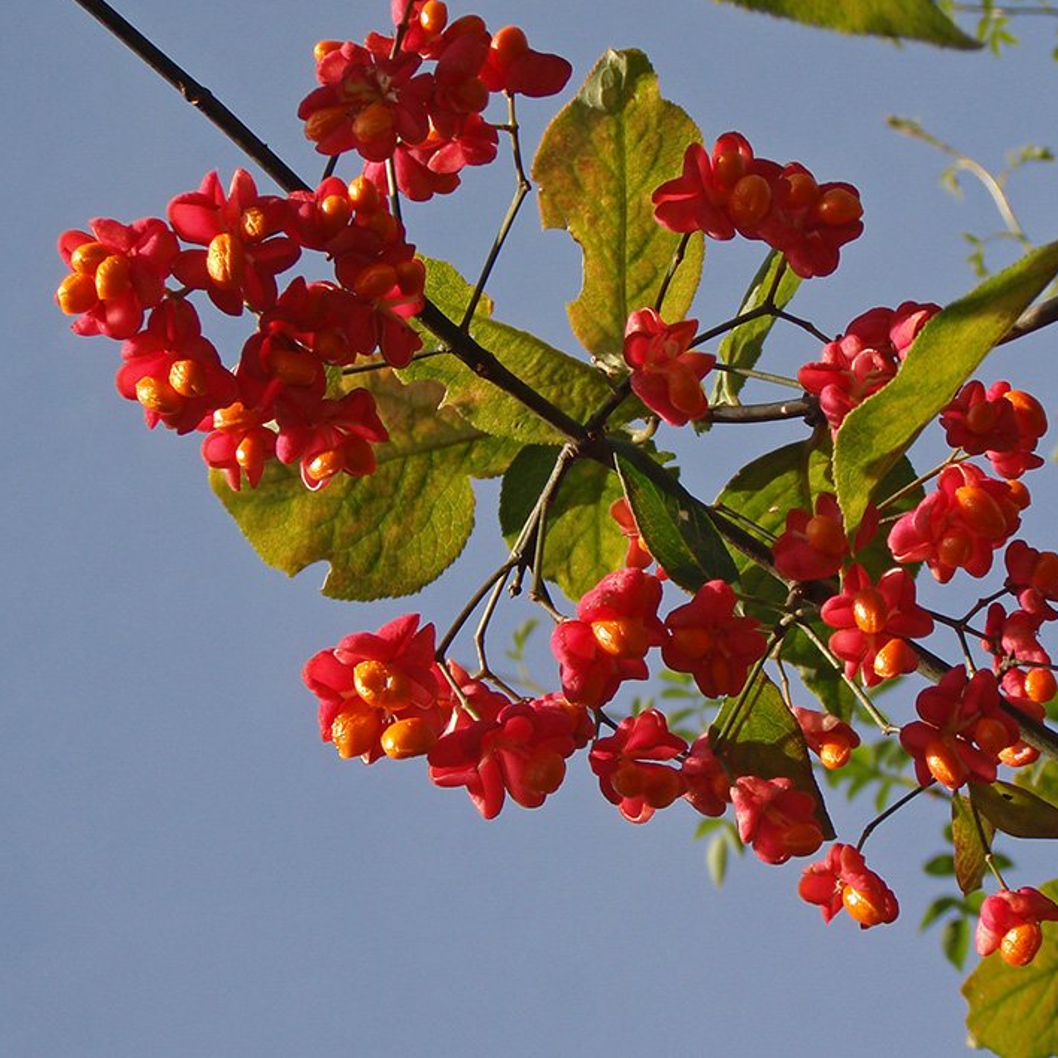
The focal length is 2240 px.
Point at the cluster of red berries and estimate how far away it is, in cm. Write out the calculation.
Position in the image: (285, 332)
Edges: (66, 275), (411, 358)
Size in pixels = √((411 − 66)² + (358 − 275)²) = 355 px
Actual size ≈ 5.0 cm
Distance = focal length × actual size ÷ size in pixels = 2240 × 5.0 ÷ 355 = 31.5 cm
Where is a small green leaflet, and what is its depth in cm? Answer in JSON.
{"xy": [943, 367], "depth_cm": 28.7}
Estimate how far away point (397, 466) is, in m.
0.388
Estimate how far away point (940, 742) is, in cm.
32.1
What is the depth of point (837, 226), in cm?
33.7
